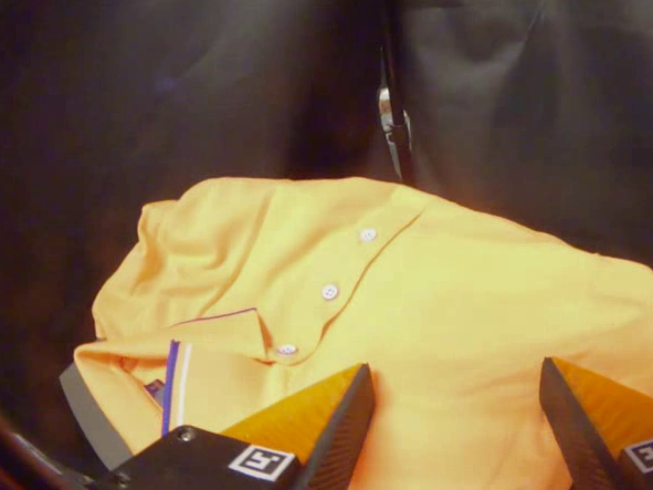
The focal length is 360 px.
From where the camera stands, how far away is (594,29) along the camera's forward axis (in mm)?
214

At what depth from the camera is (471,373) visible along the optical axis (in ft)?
0.435

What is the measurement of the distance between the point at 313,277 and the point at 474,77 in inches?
13.43

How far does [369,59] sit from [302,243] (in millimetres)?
299

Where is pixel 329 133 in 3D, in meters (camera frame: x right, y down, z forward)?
(-0.003, -0.148, 0.412)

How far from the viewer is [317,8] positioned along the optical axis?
1.011ft

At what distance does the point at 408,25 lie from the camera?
35.8 cm

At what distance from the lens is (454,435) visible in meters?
0.115

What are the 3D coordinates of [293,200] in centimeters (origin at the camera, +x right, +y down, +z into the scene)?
(-2.3, -3.2, 23.7)

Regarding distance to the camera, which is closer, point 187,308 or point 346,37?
point 187,308

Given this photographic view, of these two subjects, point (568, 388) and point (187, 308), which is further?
point (187, 308)

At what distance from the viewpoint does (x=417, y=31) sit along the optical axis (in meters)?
0.359

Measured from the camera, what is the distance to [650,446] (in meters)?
0.047

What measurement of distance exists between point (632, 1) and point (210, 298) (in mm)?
437

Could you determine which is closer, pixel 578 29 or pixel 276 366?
pixel 276 366

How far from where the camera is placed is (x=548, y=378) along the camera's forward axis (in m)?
0.107

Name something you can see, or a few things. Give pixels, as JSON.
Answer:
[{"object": "orange polo shirt", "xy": [411, 300]}]

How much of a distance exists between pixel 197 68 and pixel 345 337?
12.24 inches
